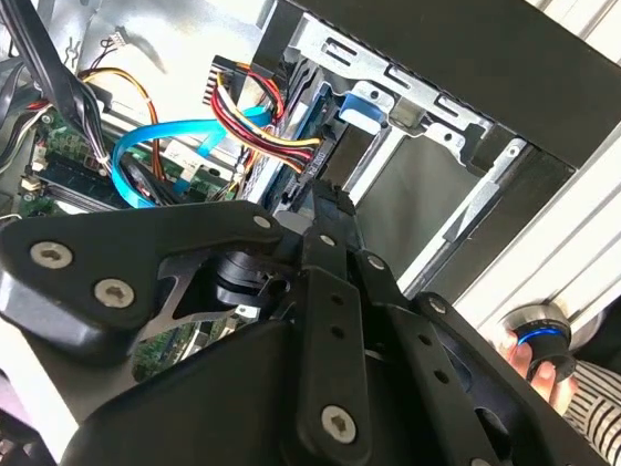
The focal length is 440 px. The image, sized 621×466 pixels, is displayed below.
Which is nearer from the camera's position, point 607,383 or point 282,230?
point 282,230

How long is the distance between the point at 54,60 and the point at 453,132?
0.585ft

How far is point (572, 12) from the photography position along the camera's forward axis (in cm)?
31.4

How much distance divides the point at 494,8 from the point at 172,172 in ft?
0.770

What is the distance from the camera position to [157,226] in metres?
0.090

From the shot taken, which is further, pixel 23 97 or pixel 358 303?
pixel 23 97

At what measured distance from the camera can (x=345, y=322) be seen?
0.086 metres

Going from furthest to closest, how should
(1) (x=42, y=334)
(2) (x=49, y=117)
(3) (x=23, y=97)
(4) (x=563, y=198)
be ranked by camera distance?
(4) (x=563, y=198) > (2) (x=49, y=117) > (3) (x=23, y=97) > (1) (x=42, y=334)

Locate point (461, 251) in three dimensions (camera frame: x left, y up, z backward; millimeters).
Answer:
(-66, -8, -195)

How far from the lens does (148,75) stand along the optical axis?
31.6 cm

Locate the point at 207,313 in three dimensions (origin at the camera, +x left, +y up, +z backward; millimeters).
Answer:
(25, -20, -106)

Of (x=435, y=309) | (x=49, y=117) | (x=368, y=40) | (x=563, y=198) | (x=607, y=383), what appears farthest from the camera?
(x=607, y=383)

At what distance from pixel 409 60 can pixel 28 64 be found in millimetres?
171

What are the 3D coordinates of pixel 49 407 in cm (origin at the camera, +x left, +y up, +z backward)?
(3.7, -2.5, -6.1)

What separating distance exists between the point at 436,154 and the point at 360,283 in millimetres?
179

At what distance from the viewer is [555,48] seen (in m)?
0.152

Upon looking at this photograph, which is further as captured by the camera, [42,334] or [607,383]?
[607,383]

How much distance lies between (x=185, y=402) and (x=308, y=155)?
0.446ft

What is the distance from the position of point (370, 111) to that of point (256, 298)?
9.9 centimetres

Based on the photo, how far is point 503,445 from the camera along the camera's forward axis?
0.306 feet

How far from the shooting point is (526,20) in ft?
0.483

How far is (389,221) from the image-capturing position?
12.04 inches

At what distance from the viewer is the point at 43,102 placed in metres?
0.288
